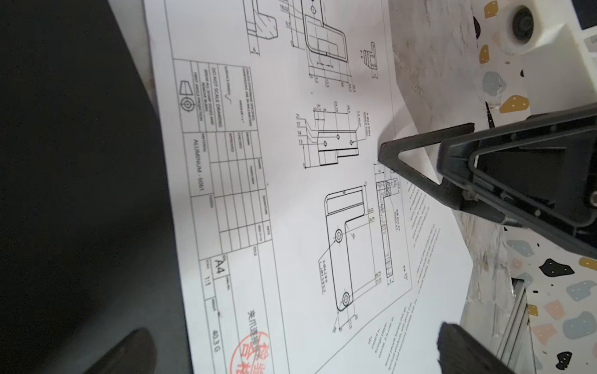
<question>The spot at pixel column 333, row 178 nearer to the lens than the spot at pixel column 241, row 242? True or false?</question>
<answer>False.</answer>
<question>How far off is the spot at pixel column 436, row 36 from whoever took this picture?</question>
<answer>~12.9 inches.</answer>
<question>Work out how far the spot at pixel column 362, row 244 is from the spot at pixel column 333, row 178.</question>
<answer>~2.1 inches.</answer>
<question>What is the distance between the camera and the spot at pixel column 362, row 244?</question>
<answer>~8.6 inches.</answer>
